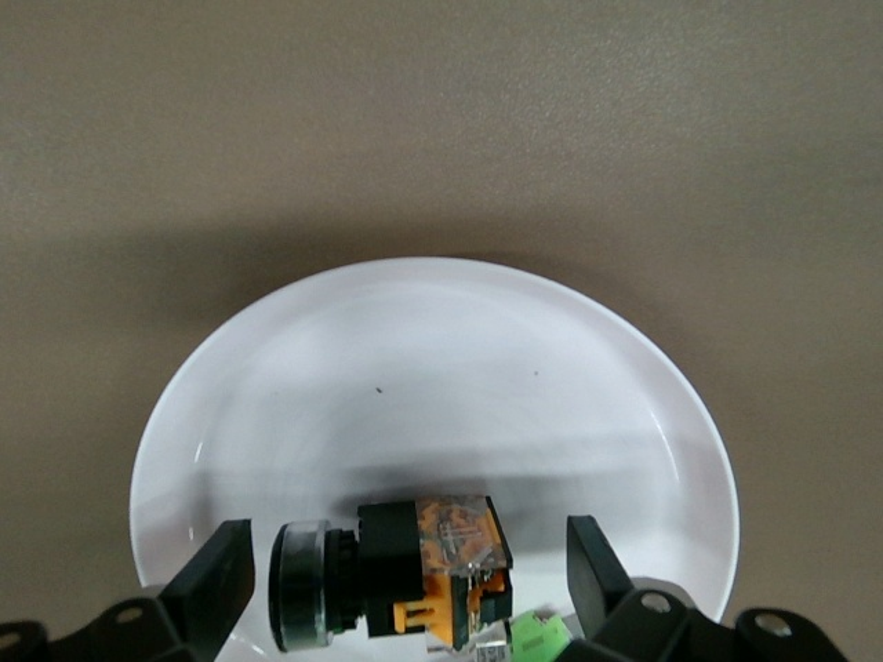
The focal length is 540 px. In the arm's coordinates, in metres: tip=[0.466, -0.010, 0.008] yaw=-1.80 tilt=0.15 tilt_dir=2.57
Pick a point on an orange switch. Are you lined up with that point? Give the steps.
Orange switch: at (393, 573)
Going straight down, the gripper lands at: (409, 527)
Gap right in the picture ≈ -0.002 m
Gap up in the picture ≈ -0.003 m
Picture right, in the arm's axes = (cos(yaw), sin(yaw)) = (cos(-1.80), sin(-1.80)) = (-0.227, -0.974)
Picture up, in the arm's axes = (-sin(yaw), cos(yaw)) = (0.974, -0.227)
Move = gap right × picture right + gap up × picture up = -0.002 × (-0.227, -0.974) + (-0.003) × (0.974, -0.227) = (-0.002, 0.003) m
New position = tip + move = (0.466, -0.010) + (-0.002, 0.003) = (0.464, -0.007) m
Distance to move = √((-0.002)² + 0.003²) = 0.004 m
Lined up (within 0.02 m)? 0.004 < 0.02, so yes
